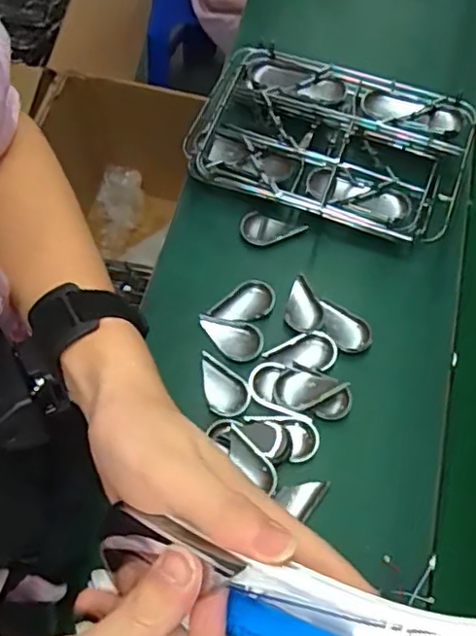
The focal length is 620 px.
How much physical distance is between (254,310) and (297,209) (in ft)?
0.507

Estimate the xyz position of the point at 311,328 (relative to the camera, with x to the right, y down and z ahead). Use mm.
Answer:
(90, 13, 758)

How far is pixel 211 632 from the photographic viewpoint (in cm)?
23.7

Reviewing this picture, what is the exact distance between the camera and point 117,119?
5.082 ft

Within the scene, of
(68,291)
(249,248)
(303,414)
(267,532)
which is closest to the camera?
(267,532)

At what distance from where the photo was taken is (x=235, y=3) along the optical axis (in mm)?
1324

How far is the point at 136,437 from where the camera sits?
26.5cm

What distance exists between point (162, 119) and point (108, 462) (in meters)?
1.338

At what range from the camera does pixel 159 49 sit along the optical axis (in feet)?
5.537

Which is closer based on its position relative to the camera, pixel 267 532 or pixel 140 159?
pixel 267 532

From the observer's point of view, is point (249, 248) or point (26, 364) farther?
point (249, 248)

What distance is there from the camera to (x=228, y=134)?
83.8 cm

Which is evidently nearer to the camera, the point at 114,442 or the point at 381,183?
the point at 114,442

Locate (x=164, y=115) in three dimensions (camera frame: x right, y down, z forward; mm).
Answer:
(-173, -477, 1479)

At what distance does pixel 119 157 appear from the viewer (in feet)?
5.334

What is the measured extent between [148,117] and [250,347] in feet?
3.078

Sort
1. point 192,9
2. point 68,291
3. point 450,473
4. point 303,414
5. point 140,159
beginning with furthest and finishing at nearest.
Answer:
point 140,159
point 192,9
point 450,473
point 303,414
point 68,291

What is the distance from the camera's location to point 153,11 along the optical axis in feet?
5.169

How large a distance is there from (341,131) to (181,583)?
748mm

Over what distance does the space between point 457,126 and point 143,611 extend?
2.559 feet

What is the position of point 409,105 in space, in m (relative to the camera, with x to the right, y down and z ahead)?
(0.231, -0.286, 0.841)

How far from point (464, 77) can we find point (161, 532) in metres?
1.009

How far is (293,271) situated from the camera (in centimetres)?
80.0
